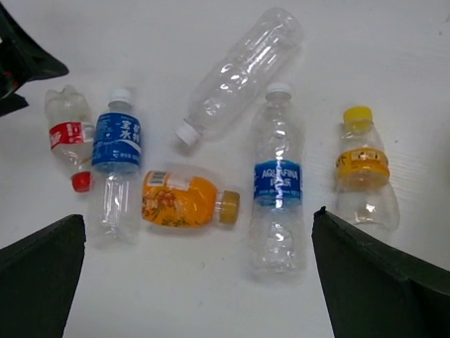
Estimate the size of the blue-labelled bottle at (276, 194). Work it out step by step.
Actual size ≈ 22.8 cm
Opposite edges: (276, 82), (276, 273)
Size in pixels = 273 − 82 = 191 px
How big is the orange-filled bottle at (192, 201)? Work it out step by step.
Actual size ≈ 11.3 cm
Opposite edges: (142, 196), (238, 206)
Size in pixels = √((238 − 142)² + (206 − 196)²) = 97 px
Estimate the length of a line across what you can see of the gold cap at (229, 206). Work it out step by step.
Actual size ≈ 3.8 cm
Opposite edges: (227, 223), (231, 191)
Size in pixels = √((231 − 227)² + (223 − 191)²) = 32 px
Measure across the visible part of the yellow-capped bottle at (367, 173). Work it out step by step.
Actual size ≈ 5.5 cm
Opposite edges: (336, 173), (390, 173)
Size in pixels = 390 − 336 = 54 px
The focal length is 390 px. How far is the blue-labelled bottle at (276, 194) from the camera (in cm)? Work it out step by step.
Distance from the camera = focal length × actual size ÷ size in pixels = 390 × 22.8 ÷ 191 = 46.6 cm
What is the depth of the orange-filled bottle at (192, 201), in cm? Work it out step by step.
Distance from the camera = focal length × actual size ÷ size in pixels = 390 × 11.3 ÷ 97 = 45.4 cm
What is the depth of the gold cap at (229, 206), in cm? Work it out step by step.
Distance from the camera = focal length × actual size ÷ size in pixels = 390 × 3.8 ÷ 32 = 46.3 cm
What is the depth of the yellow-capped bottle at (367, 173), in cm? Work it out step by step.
Distance from the camera = focal length × actual size ÷ size in pixels = 390 × 5.5 ÷ 54 = 39.7 cm
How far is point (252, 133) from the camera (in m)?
0.518
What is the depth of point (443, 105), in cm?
45.9
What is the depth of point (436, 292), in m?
0.071
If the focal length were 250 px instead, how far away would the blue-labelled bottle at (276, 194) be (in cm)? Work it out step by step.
Distance from the camera = focal length × actual size ÷ size in pixels = 250 × 22.8 ÷ 191 = 29.8 cm
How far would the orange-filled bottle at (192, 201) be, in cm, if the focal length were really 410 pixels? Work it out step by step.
Distance from the camera = focal length × actual size ÷ size in pixels = 410 × 11.3 ÷ 97 = 47.8 cm
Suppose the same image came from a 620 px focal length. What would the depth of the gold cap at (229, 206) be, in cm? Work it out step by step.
Distance from the camera = focal length × actual size ÷ size in pixels = 620 × 3.8 ÷ 32 = 73.6 cm
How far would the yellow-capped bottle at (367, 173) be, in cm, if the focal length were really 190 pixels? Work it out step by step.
Distance from the camera = focal length × actual size ÷ size in pixels = 190 × 5.5 ÷ 54 = 19.4 cm
